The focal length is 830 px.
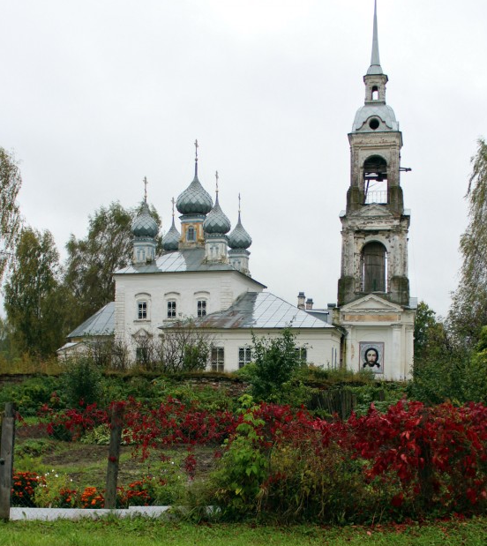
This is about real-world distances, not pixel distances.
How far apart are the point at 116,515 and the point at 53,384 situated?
15254mm

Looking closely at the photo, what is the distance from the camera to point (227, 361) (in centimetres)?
3998

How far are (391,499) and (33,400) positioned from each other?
1598 centimetres

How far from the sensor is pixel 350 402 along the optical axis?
20.8 metres

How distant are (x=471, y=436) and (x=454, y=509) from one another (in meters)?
0.87

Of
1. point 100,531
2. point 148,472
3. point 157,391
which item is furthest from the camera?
point 157,391

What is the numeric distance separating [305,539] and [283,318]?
31957 millimetres

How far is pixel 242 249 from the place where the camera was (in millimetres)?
55142

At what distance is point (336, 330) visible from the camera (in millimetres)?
39379

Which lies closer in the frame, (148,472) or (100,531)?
(100,531)

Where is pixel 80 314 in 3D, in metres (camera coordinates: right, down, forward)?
(-10.57, 2.70, 54.17)

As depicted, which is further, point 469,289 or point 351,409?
point 469,289

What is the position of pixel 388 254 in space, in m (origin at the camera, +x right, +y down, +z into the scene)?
(7.11, -0.91, 40.73)

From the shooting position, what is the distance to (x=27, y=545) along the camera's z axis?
8.40 m

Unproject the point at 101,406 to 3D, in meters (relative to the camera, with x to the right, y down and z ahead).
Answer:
(-3.60, 3.39, 21.21)

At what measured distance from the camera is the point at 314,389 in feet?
77.0

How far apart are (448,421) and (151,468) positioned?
4.87 meters

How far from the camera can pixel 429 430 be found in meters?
9.45

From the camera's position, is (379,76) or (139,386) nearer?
(139,386)

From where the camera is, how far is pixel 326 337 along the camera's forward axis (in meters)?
39.3

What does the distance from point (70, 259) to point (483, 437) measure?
162 ft

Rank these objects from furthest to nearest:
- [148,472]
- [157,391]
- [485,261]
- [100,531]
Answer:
[485,261] → [157,391] → [148,472] → [100,531]

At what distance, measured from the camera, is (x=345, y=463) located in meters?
9.71
